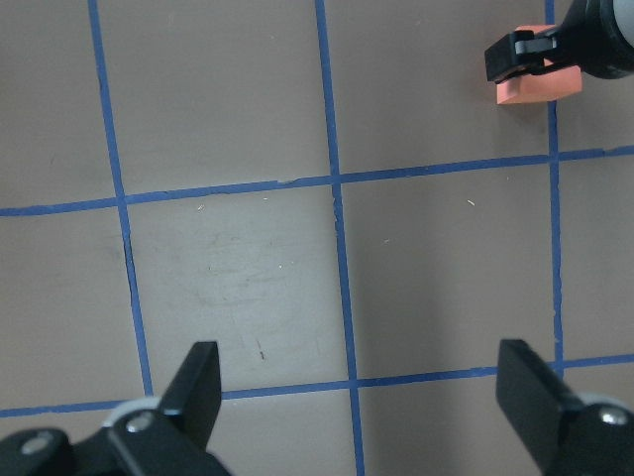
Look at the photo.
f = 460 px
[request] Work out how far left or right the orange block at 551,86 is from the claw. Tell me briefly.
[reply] Maybe 19.6 centimeters to the right.
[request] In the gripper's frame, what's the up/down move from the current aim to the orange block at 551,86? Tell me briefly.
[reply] Approximately 12.0 centimeters up.
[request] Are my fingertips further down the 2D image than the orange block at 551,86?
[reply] Yes.
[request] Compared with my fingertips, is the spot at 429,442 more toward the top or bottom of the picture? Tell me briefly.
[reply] The spot at 429,442 is nearer the bottom of the picture than the fingertips.
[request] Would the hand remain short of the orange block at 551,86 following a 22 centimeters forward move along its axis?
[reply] Yes.
